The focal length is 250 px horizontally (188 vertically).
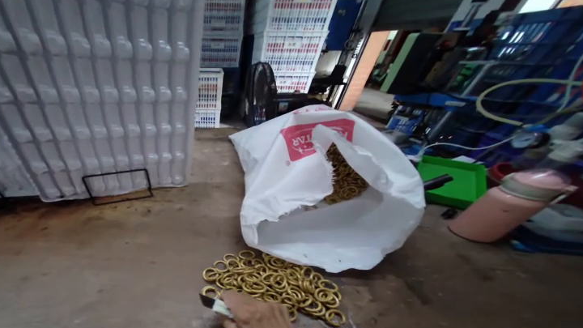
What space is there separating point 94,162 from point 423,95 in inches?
38.06

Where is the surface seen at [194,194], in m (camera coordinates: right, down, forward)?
(-0.243, 0.098, 0.615)

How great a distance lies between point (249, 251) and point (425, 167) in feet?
2.190

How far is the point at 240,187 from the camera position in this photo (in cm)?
69.2

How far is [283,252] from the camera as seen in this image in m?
0.456

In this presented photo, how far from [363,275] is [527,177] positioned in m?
0.362

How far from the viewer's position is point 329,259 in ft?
1.528

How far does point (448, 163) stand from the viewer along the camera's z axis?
3.142ft

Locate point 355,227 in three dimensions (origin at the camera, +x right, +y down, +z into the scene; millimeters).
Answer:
(127, 176, 567)

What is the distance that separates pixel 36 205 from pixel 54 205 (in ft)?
0.160

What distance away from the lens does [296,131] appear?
0.635 metres

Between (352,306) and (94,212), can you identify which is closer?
(352,306)

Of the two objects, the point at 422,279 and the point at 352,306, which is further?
the point at 422,279

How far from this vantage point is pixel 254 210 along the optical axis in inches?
18.41

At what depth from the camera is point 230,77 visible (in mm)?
3792

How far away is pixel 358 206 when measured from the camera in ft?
2.044

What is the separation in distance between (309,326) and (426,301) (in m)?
0.208

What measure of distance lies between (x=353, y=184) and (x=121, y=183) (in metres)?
0.615

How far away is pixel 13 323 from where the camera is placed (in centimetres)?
19.0

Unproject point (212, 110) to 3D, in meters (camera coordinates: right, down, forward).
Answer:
(-0.814, -0.733, 2.719)
